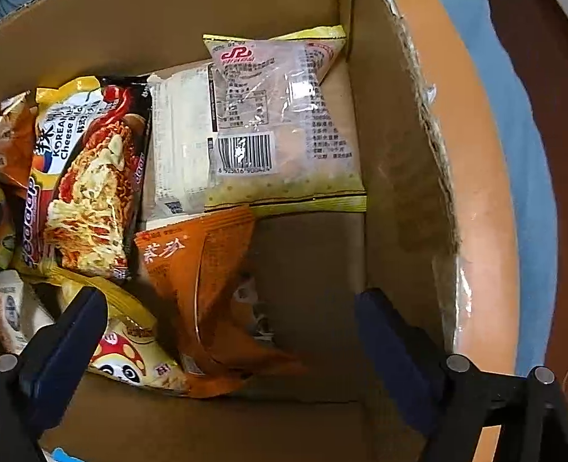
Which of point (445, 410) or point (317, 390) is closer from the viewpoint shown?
point (445, 410)

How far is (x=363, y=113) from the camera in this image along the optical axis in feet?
0.551

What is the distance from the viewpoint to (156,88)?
0.631 feet

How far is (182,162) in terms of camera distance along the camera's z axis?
0.184m

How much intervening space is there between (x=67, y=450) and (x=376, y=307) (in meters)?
0.143

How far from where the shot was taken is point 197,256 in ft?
0.555

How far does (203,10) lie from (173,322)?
182mm

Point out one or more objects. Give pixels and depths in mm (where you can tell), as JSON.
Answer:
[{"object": "clear pastry bag", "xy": [283, 120]}, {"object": "orange packet", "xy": [211, 287], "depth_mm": 165}]

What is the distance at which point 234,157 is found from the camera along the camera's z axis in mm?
163

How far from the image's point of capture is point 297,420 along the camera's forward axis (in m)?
0.165

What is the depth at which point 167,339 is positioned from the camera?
0.591ft

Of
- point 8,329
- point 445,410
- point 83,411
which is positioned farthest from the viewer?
point 8,329

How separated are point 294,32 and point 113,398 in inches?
10.06

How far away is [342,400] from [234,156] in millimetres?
150

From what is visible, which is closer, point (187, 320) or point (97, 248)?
point (187, 320)

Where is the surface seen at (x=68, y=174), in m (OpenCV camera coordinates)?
(-0.139, -0.035, 0.188)

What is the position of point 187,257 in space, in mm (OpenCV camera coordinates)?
(-49, 14, 171)

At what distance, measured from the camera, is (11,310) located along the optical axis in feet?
0.558
